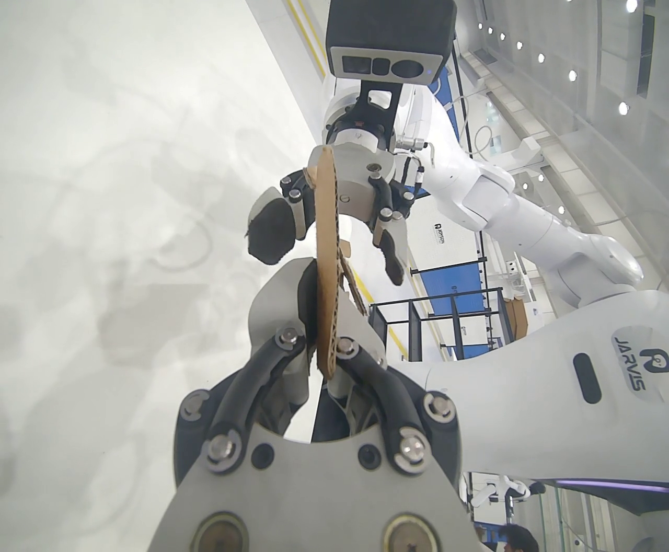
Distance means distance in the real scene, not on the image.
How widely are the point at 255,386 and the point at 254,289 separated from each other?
29.3cm

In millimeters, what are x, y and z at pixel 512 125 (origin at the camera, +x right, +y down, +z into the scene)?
(3858, -3104, 4740)

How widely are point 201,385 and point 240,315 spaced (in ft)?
0.31

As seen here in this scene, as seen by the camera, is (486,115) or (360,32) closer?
(360,32)

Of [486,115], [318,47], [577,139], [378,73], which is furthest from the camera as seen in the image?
[486,115]

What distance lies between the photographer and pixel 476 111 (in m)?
4.99

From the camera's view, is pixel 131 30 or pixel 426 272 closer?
pixel 131 30

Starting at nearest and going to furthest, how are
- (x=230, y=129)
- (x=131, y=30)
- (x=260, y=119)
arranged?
(x=131, y=30) → (x=230, y=129) → (x=260, y=119)

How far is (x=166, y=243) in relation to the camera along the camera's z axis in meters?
0.26

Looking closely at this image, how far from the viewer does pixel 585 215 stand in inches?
149.37

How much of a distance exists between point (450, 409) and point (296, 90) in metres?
2.38

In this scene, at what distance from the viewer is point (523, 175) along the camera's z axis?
189.02 inches

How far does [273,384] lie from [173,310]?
214 millimetres

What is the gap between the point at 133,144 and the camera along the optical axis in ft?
0.78

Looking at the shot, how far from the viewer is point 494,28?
4750 mm

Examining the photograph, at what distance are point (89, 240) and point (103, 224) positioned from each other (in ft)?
0.06

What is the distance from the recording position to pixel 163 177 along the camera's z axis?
26.2 centimetres

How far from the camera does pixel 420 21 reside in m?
0.12

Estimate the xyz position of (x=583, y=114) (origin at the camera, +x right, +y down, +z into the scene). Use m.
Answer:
(4.351, -2.730, 3.679)

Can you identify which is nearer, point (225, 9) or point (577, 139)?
point (225, 9)

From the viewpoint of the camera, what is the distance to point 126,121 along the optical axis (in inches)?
9.15

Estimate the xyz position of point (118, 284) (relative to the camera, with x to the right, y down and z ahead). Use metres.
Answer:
(-0.174, 0.003, 0.210)

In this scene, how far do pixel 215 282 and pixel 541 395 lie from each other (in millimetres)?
489
